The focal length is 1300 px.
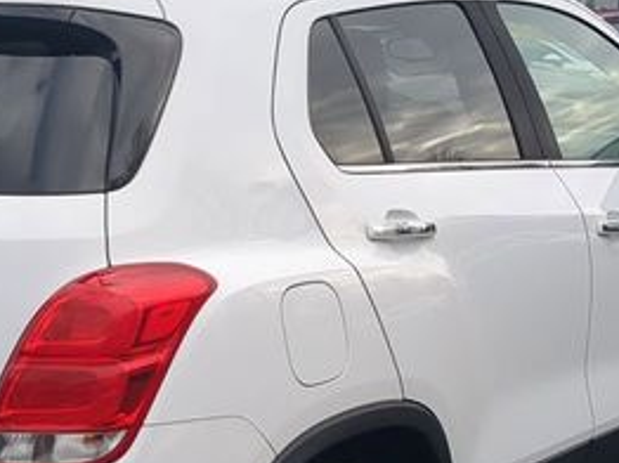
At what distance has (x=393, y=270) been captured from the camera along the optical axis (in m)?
2.79

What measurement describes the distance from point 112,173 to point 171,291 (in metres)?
0.26

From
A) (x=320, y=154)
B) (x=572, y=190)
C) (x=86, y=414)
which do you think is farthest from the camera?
(x=572, y=190)

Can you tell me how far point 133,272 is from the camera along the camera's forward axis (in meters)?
2.28

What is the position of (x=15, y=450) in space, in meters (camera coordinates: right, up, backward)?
(-0.51, -0.38, -2.23)

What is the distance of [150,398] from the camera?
2236mm

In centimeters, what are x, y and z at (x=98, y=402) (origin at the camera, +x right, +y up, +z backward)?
(-36, -29, -221)

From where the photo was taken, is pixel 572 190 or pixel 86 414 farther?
pixel 572 190

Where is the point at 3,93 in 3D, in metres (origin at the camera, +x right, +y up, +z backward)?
(-0.59, 0.27, -2.50)

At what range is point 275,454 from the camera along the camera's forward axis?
2.43 metres

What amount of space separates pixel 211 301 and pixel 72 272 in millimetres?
258

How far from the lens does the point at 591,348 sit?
11.7ft

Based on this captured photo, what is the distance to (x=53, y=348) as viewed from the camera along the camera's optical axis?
2.22 meters

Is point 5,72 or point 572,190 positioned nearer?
point 5,72

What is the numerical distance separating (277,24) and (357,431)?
2.86 ft

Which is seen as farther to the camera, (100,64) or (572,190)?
(572,190)

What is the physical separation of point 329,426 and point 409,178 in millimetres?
676

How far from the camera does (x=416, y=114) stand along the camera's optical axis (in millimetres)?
3108

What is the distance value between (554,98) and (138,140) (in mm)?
1616

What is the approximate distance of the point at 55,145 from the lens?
94.2 inches

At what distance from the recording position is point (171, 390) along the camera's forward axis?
2.25m

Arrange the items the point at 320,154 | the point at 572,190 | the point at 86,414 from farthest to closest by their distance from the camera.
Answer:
the point at 572,190, the point at 320,154, the point at 86,414

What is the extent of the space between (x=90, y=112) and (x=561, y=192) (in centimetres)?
151
